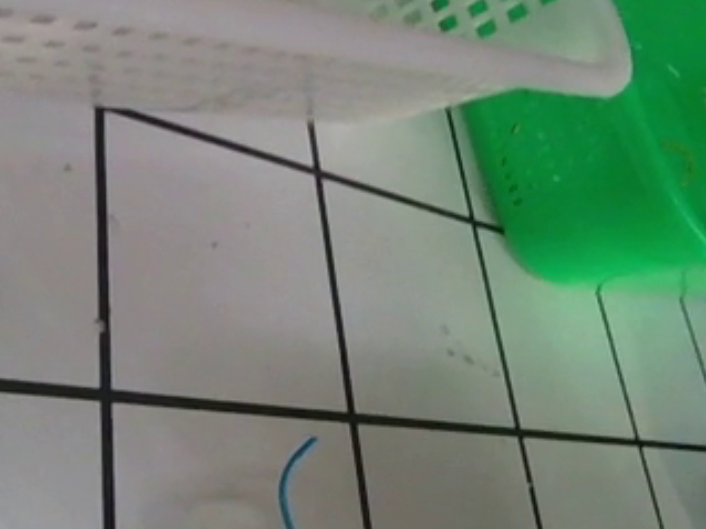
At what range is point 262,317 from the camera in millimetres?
304

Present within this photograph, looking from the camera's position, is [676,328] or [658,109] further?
[658,109]

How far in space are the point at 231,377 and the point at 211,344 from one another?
13mm

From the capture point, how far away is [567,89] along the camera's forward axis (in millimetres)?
301

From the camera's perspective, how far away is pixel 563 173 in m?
0.396

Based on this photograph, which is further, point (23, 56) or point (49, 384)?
point (49, 384)

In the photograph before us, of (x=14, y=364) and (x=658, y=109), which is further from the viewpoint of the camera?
(x=658, y=109)

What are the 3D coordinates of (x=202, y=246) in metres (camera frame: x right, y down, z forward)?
(-0.052, -0.006, 0.296)

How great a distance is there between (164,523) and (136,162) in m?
0.117

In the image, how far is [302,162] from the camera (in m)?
0.350

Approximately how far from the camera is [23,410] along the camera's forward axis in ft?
0.752

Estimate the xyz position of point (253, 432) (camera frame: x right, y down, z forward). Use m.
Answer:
(-0.033, 0.054, 0.283)

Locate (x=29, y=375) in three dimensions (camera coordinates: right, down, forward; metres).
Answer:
(-0.089, 0.030, 0.234)

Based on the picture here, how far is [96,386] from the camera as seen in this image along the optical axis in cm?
24.8

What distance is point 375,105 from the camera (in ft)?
1.098

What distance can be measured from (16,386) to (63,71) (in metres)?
0.086

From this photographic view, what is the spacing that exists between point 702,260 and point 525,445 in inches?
4.15

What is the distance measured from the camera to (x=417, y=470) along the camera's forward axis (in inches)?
13.06

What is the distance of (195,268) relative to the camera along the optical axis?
0.290 metres

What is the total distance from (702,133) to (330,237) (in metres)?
0.434

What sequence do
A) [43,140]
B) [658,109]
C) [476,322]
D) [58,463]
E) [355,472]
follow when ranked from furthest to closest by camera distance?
1. [658,109]
2. [476,322]
3. [355,472]
4. [43,140]
5. [58,463]

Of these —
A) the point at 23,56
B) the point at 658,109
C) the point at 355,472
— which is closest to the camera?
the point at 23,56
